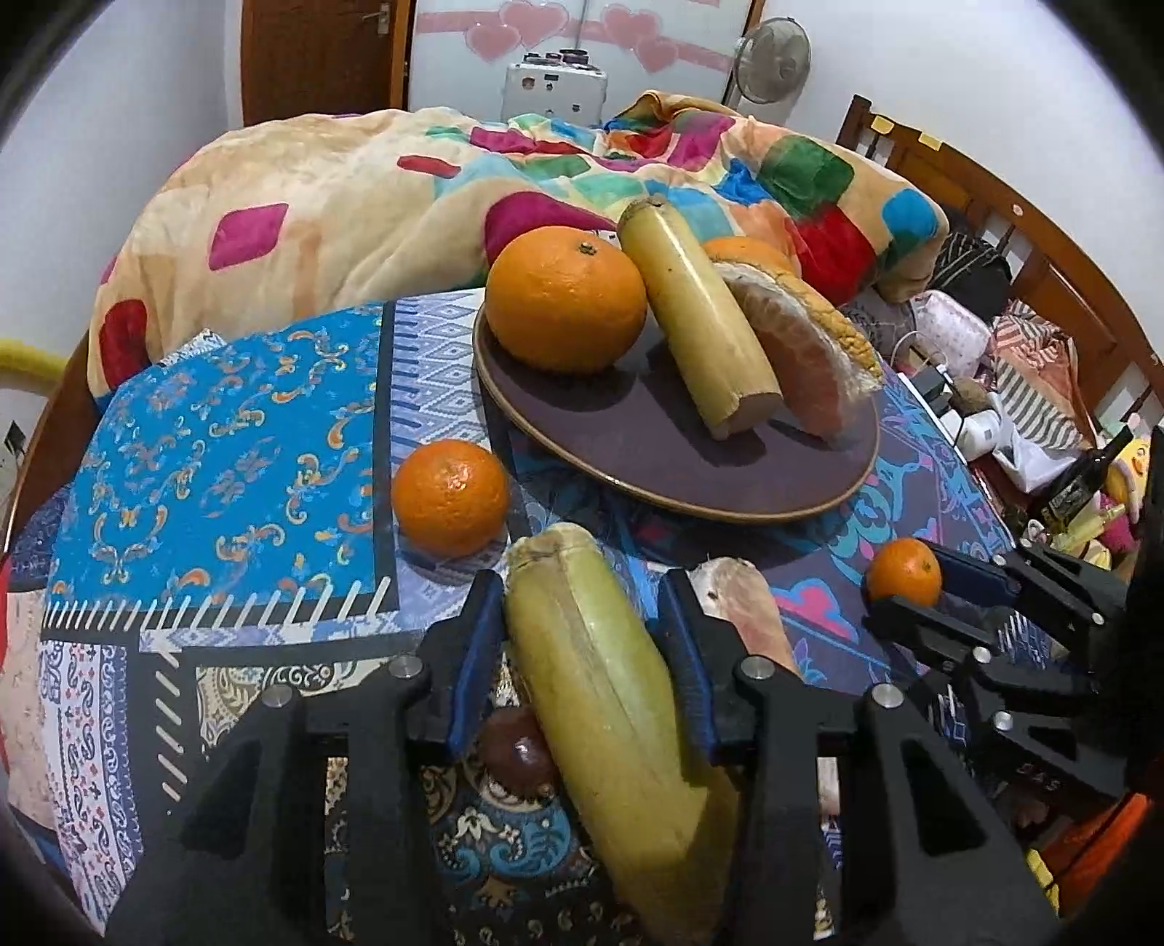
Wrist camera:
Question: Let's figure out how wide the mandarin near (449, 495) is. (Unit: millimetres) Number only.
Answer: 36

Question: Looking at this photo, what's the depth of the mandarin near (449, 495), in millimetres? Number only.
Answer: 125

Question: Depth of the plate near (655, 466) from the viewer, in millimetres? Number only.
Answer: 161

